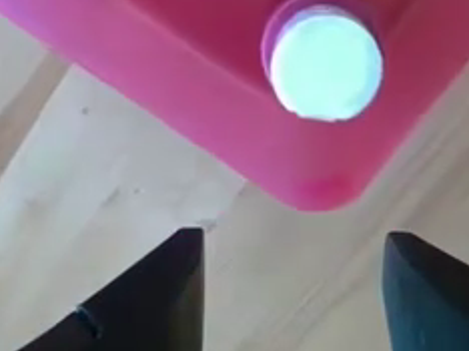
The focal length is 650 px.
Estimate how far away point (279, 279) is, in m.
0.292
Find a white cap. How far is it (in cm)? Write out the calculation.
Position in the image: (323, 65)
Endpoints: (269, 65), (381, 65)
Size in pixels = 381 - 269 = 112 px
Physical size ≈ 2.7 cm
Distance = focal length · physical size / size in pixels = 650 · 2.7 / 112 = 15.7 cm
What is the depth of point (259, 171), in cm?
20.5
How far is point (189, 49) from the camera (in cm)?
25.8
